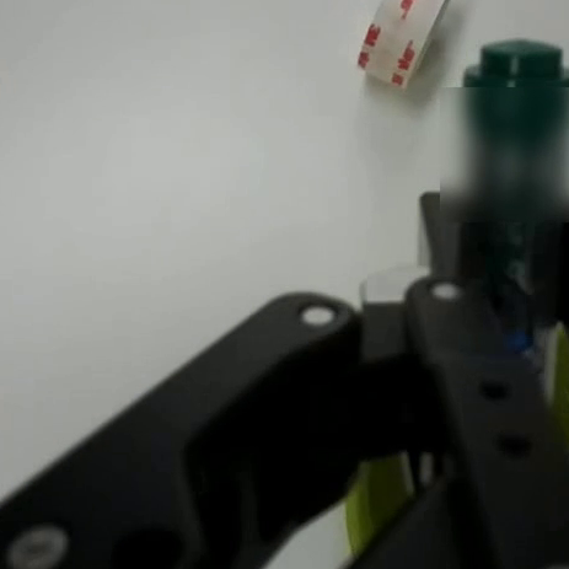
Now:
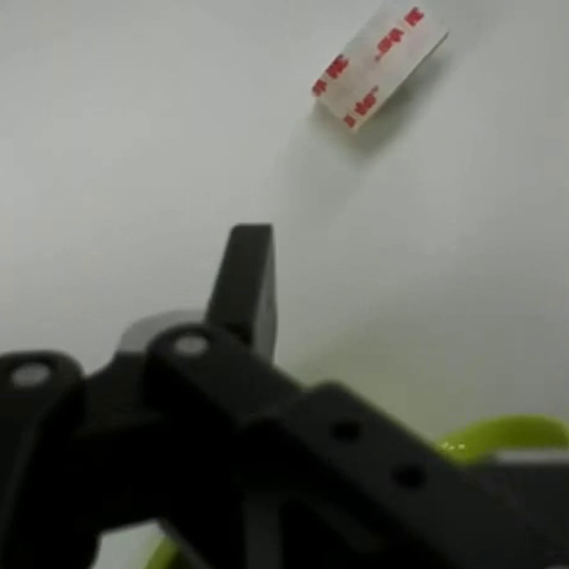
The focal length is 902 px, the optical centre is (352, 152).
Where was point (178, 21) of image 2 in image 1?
[229, 41]
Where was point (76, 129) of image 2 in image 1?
[172, 155]
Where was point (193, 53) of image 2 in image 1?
[249, 64]
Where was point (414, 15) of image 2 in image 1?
out of view
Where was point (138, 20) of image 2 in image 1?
[196, 51]
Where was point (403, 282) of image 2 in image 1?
hidden
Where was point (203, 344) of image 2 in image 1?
on the gripper
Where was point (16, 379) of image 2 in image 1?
on the gripper
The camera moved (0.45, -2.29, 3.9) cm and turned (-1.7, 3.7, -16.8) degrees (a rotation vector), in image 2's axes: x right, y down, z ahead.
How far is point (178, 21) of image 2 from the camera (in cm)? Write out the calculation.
Same point in image 1: (229, 41)
Lens distortion: small
With the camera's turn undone = (229, 41) rotated by (1.7, -3.7, 16.8) degrees = (211, -27)
Disparity in y = -27 − 21 = -48 px
Pixels from centre = -27 − 152 = -179 px
Depth = (focal length × move down − pixels from centre × move ahead) / disparity = (902 × (-2.29) − (-179) × 3.9) / (-48) = (-2065.58 − (-698.1)) / (-48) = -1367.48 / (-48) = 28.5 cm
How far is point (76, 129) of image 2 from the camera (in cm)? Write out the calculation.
Same point in image 1: (172, 155)
Lens distortion: small
With the camera's turn undone = (172, 155) rotated by (1.7, -3.7, 16.8) degrees = (122, 67)
Disparity in y = 67 − 129 = -62 px
Pixels from centre = 67 − 152 = -85 px
Depth = (focal length × move down − pixels from centre × move ahead) / disparity = (902 × (-2.29) − (-85) × 3.9) / (-62) = (-2065.58 − (-331.5)) / (-62) = -1734.08 / (-62) = 28.0 cm
